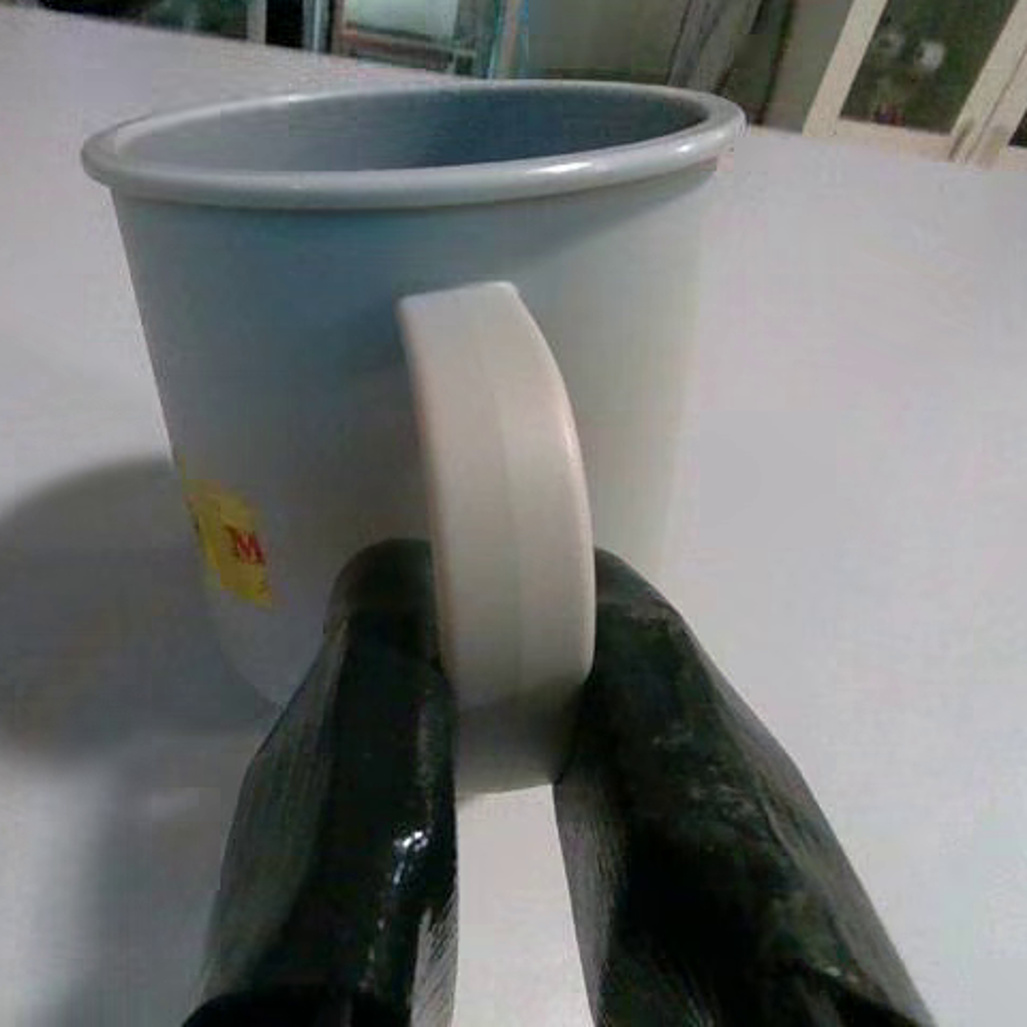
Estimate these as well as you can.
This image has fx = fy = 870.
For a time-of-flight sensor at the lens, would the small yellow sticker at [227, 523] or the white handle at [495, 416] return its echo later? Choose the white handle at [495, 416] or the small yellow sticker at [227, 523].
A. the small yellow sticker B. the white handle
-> A. the small yellow sticker
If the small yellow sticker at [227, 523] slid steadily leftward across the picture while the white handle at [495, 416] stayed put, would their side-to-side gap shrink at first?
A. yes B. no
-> B. no
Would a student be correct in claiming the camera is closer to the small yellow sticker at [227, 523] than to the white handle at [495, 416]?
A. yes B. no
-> B. no
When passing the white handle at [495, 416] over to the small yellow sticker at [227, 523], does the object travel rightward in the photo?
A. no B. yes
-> A. no
